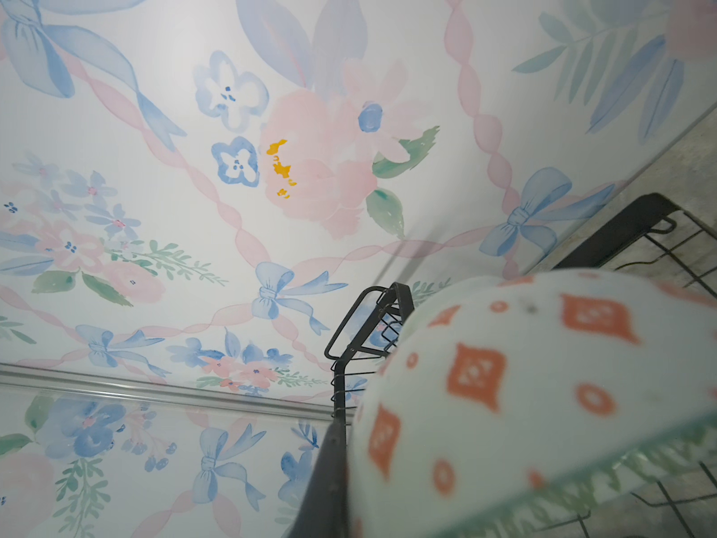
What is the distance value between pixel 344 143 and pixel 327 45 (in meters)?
0.092

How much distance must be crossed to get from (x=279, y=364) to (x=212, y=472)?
269 millimetres

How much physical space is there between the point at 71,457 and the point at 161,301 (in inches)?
14.91

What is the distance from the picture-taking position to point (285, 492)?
2.336 ft

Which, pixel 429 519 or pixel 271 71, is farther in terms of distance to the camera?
pixel 271 71

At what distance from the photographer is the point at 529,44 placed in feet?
0.976

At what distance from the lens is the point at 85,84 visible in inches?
11.94

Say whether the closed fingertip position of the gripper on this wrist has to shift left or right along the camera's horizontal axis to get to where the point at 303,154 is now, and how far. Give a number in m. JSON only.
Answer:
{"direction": "left", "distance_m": 0.065}

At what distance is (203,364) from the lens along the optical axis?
2.198 feet

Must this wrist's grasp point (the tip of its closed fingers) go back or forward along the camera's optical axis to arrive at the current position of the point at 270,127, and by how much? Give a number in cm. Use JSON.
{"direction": "forward", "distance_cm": 24.6}

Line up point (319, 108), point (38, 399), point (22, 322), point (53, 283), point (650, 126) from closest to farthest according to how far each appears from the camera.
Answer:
point (319, 108) < point (650, 126) < point (53, 283) < point (22, 322) < point (38, 399)

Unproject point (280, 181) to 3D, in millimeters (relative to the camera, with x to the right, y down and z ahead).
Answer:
(-102, -105, 386)

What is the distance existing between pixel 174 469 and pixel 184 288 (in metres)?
0.416

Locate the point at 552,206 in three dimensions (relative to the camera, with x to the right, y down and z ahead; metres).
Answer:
(0.271, -0.082, 0.427)

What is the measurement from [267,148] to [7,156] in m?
0.309

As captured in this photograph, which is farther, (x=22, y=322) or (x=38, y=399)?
(x=38, y=399)

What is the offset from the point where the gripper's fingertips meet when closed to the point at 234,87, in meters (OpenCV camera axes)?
(-0.127, -0.228, 0.217)

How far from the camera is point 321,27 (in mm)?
281

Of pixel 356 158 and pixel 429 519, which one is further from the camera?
pixel 356 158

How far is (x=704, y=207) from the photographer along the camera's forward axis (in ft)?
1.038

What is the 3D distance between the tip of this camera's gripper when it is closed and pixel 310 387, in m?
0.725

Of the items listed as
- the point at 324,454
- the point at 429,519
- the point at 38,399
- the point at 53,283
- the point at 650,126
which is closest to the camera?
the point at 429,519

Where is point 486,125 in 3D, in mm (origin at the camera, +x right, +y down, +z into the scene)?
(146, -154, 348)

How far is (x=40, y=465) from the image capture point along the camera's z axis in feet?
1.841

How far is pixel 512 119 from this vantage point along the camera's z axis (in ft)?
1.131

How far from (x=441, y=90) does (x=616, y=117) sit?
0.208 m

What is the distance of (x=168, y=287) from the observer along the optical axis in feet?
1.659
